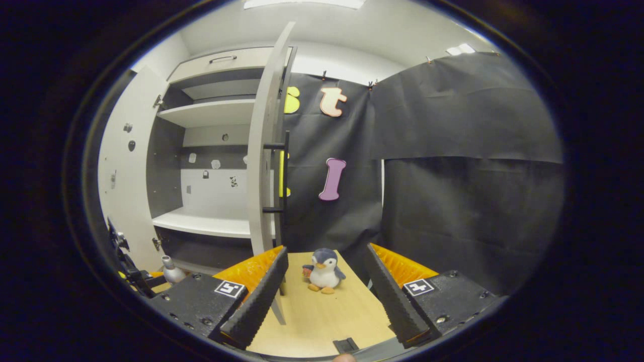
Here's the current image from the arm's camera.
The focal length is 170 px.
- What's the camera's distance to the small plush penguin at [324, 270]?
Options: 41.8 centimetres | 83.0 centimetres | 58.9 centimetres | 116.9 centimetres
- 58.9 centimetres
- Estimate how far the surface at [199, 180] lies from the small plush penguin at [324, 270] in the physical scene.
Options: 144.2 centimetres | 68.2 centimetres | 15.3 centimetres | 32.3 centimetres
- 68.2 centimetres
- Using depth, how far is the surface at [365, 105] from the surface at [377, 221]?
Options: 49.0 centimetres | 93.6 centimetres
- 93.6 centimetres
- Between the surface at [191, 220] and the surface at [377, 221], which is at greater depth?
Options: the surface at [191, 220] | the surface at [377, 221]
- the surface at [377, 221]
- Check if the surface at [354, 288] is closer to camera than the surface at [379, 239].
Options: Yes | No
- Yes
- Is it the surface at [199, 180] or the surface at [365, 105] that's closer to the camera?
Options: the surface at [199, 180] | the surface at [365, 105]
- the surface at [199, 180]
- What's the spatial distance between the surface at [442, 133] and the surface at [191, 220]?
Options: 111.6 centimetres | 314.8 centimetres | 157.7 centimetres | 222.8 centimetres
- 111.6 centimetres
